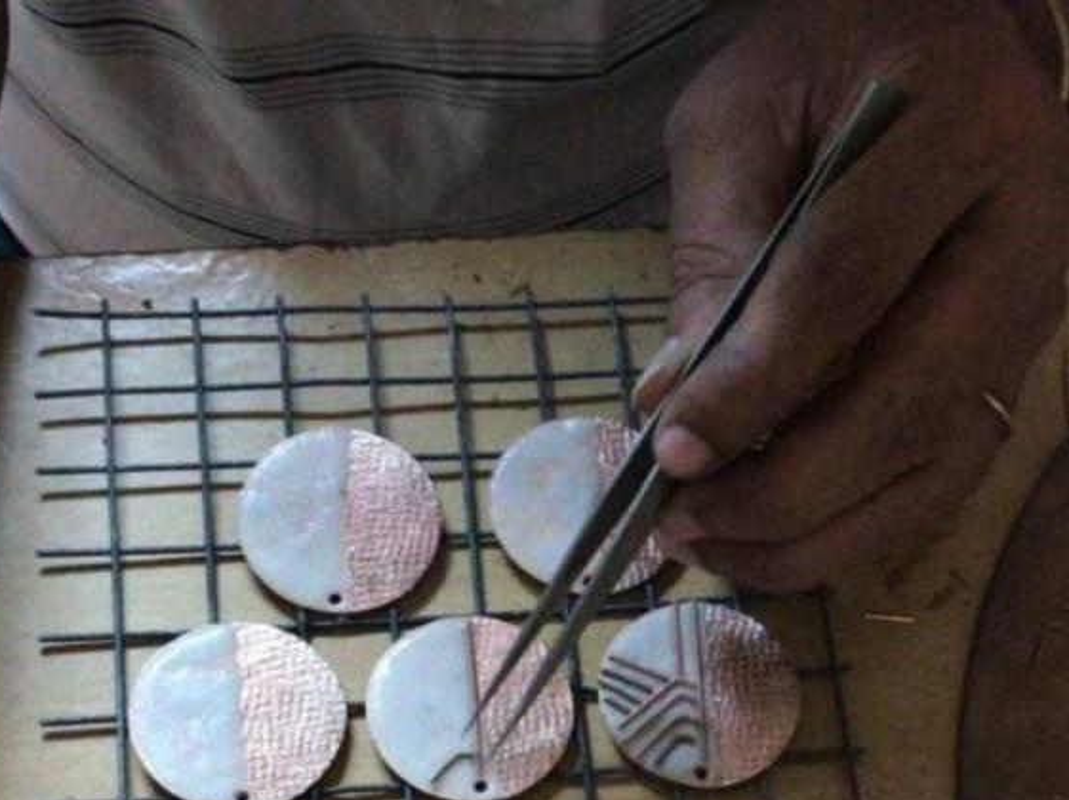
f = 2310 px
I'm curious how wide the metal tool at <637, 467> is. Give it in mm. 10 millimeters
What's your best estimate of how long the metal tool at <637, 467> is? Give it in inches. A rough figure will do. 5 inches
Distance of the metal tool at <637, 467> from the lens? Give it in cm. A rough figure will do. 39 centimeters
